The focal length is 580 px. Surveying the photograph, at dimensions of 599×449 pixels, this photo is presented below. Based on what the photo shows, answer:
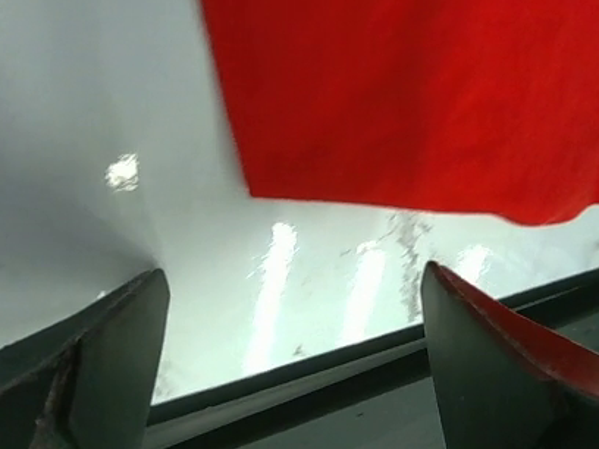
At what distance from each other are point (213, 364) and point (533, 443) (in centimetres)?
11.9

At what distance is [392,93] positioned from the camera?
0.504 ft

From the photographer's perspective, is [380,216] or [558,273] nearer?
[380,216]

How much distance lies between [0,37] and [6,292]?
0.189 feet

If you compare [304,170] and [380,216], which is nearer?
[304,170]

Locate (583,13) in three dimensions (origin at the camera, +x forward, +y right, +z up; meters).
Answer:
(0.178, 0.089, 0.066)

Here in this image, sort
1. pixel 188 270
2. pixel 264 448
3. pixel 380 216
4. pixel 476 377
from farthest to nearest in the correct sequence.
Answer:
1. pixel 264 448
2. pixel 380 216
3. pixel 188 270
4. pixel 476 377

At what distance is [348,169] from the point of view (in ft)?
0.530

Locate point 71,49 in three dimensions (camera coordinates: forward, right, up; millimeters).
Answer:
(107, -43, 33)

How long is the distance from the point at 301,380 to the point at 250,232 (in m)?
0.081

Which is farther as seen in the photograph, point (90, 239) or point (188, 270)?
point (188, 270)

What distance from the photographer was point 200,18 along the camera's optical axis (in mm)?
117

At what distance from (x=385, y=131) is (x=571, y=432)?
4.15 inches

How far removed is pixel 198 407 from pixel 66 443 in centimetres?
10.8

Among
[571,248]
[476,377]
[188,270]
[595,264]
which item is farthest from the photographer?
[595,264]

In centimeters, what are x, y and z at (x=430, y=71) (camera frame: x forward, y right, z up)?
(15.6, 3.6, 4.2)

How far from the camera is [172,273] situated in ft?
0.496

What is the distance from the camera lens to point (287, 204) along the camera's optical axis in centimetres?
15.9

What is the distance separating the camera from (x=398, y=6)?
5.51 inches

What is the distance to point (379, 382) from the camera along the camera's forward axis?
0.246 metres

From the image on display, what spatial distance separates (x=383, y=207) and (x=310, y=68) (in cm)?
6.0

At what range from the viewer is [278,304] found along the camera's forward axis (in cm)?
18.1

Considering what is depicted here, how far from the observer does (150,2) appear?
0.110 metres
